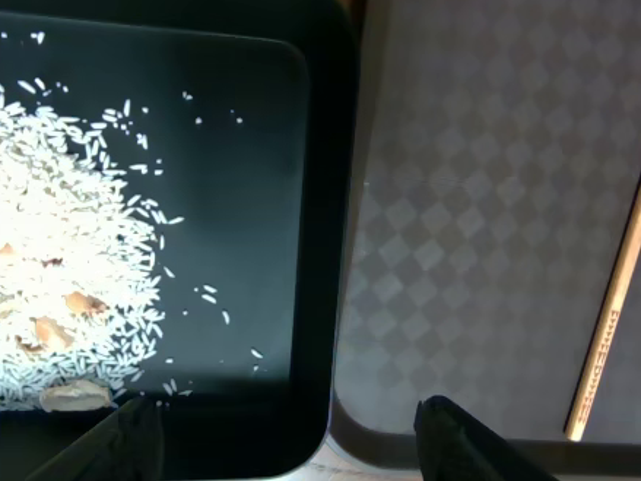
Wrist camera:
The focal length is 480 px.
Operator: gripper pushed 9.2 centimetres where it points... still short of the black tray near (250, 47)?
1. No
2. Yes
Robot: 2
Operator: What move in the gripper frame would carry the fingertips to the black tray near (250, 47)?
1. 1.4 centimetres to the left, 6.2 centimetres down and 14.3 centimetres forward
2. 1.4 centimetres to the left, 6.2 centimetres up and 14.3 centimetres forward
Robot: 2
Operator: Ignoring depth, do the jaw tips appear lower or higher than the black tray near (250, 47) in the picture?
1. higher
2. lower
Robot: 2
